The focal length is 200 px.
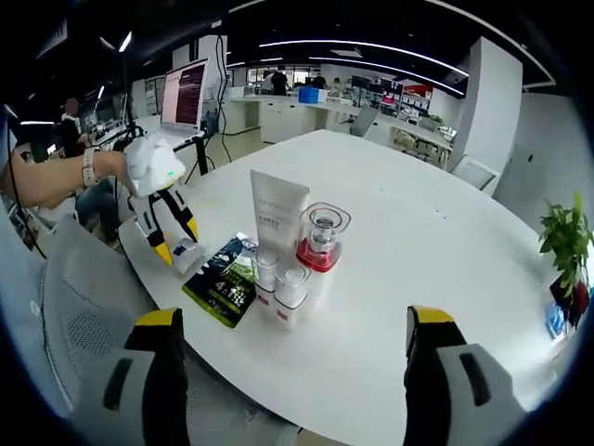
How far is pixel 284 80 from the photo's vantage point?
3851mm

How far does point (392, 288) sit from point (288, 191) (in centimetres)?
24.9

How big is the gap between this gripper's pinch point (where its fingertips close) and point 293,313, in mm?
75

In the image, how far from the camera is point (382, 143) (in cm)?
202.0

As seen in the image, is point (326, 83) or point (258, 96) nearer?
point (258, 96)

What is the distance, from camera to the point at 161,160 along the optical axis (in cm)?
18.6

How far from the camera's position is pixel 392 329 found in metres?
0.230

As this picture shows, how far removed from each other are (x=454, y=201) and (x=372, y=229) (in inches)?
18.51

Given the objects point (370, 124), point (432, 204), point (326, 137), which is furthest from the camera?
point (370, 124)

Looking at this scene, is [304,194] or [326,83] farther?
[326,83]

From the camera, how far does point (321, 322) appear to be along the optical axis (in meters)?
0.243

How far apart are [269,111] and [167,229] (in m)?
2.892

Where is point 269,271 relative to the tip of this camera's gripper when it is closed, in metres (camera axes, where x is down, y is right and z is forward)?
(-0.010, -0.035, 0.050)

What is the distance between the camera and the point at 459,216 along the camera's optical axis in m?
0.475

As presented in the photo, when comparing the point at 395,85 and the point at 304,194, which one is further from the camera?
the point at 395,85

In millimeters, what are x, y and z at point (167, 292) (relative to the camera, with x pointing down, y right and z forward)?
(112, -206, 254)

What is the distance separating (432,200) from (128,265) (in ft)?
2.776

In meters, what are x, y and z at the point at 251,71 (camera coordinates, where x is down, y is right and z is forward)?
(-4.273, -1.231, 4.201)

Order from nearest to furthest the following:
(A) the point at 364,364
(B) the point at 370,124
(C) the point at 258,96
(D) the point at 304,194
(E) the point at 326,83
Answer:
(D) the point at 304,194 < (A) the point at 364,364 < (B) the point at 370,124 < (C) the point at 258,96 < (E) the point at 326,83

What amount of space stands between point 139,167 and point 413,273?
0.452 metres

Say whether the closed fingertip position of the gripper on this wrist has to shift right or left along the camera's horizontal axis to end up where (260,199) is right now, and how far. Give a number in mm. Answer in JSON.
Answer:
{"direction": "left", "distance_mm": 43}

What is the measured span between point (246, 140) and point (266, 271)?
11.367 feet

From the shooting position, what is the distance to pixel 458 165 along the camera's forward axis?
2.551 feet

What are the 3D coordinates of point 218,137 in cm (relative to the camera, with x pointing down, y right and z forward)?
(-164.6, -147.9, 334.9)

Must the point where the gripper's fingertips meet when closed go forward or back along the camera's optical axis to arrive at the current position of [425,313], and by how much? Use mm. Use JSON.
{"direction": "back", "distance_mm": 47}

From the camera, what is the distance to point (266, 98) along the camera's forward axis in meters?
2.742

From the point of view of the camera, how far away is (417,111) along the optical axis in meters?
3.692
